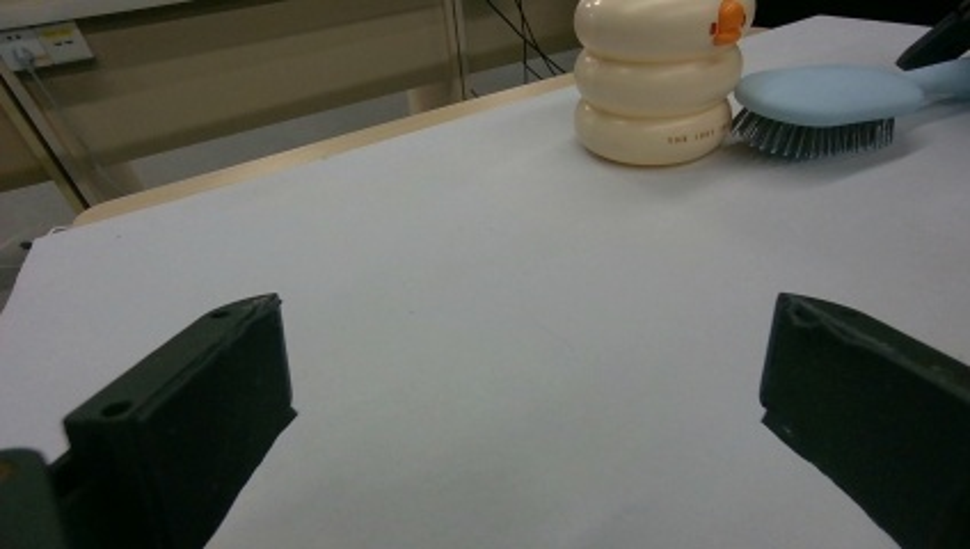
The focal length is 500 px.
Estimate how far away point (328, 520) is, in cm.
15.9
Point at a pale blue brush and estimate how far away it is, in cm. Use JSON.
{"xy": [822, 108], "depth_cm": 28.7}
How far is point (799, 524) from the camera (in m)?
0.144
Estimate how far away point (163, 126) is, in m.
1.385
